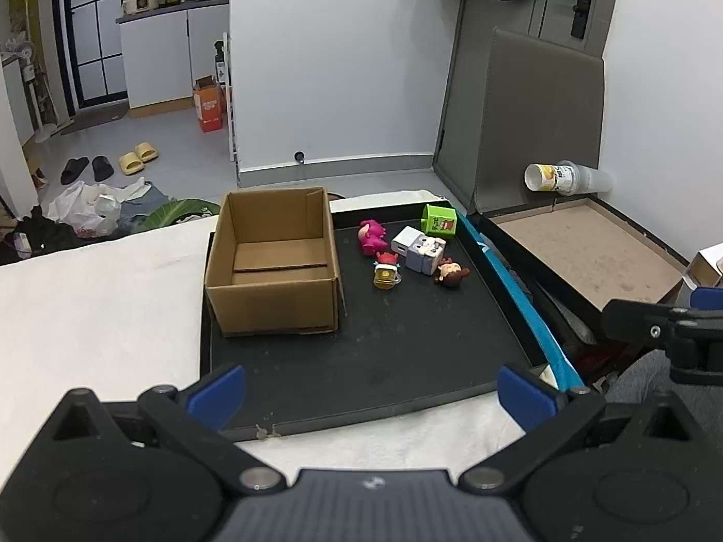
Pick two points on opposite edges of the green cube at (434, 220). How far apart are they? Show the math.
Actual size ≈ 5.8 cm
Edge pixels: (422, 219), (456, 224)
Size in the image = √((456 - 422)² + (224 - 219)²) = 34 px
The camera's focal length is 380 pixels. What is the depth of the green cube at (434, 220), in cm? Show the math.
Distance from the camera = focal length × actual size / size in the image = 380 × 5.8 / 34 = 64.8 cm
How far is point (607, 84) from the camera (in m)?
0.809
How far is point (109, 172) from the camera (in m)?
1.634
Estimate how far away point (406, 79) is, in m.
1.536
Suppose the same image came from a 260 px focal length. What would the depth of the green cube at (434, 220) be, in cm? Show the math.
Distance from the camera = focal length × actual size / size in the image = 260 × 5.8 / 34 = 44.4 cm
